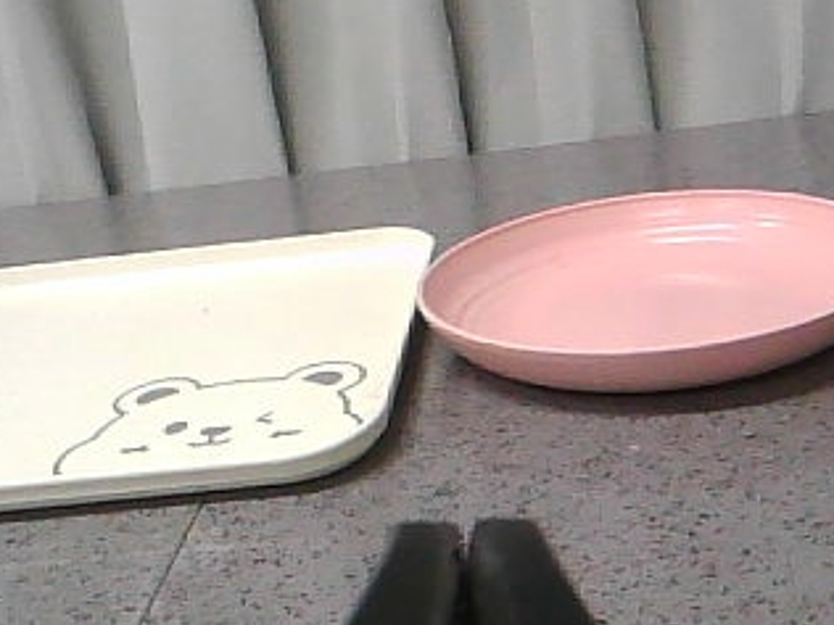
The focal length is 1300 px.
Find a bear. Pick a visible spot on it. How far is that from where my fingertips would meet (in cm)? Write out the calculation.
Where the fingertips would meet: pixel (467, 617), depth ~ 12.0 cm
Bear: pixel (170, 417), depth ~ 51.2 cm
Forward = object depth - fingertip depth = 51.2 - 12.0 = 39.2 cm
Right of the fingertips ~ -11.6 cm
Down from the fingertips ~ 1.9 cm
Distance = sqrt(forward**2 + right**2 + down**2) = sqrt(39.2**2 + (-11.6)**2 + 1.9**2) = 40.9 cm
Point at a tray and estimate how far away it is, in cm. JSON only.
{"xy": [223, 365], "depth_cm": 55.9}
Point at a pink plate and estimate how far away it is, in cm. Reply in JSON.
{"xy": [658, 291], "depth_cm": 57.2}
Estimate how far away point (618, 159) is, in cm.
83.4
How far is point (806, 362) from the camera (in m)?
0.491
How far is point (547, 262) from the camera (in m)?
0.607
